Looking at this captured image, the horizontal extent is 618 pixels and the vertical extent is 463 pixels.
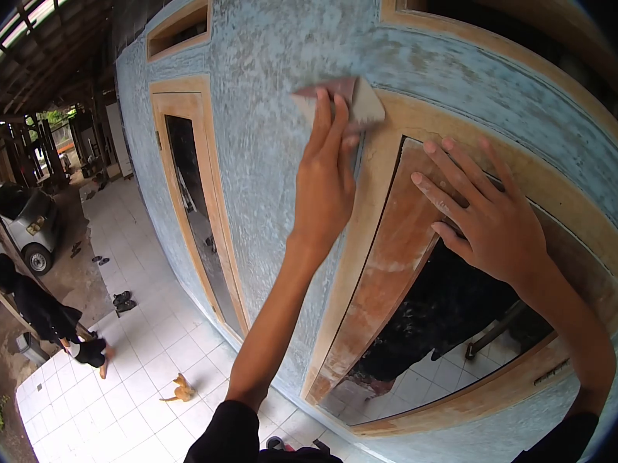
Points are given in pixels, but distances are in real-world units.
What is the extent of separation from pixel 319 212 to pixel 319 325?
39.4 centimetres

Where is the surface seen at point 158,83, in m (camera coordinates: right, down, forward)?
(-0.469, -0.477, 0.530)

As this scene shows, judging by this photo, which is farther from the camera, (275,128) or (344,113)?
(275,128)

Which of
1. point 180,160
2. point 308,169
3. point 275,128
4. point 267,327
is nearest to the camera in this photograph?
point 308,169

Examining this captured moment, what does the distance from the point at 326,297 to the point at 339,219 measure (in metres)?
0.259

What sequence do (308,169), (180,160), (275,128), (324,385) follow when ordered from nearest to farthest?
(308,169), (275,128), (180,160), (324,385)

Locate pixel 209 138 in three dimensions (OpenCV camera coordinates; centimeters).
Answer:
(-22.3, -21.2, 47.4)

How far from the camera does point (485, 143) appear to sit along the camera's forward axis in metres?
0.164

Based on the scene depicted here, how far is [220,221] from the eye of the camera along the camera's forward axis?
0.642 m

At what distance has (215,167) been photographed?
517 mm

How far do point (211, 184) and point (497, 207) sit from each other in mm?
594

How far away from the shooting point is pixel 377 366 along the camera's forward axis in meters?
1.036

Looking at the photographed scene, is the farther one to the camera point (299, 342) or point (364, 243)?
point (299, 342)

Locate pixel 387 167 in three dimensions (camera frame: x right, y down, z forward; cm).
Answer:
(9.1, -7.3, 25.6)

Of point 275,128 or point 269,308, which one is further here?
point 275,128

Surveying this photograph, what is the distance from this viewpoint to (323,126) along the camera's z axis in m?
0.238

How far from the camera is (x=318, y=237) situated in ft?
0.822

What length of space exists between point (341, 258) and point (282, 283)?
0.450ft

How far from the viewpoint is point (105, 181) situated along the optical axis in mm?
4249

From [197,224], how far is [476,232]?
0.879 m

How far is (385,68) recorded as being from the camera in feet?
0.632

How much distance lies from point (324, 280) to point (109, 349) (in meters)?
2.556

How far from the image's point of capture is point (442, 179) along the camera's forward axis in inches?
8.58
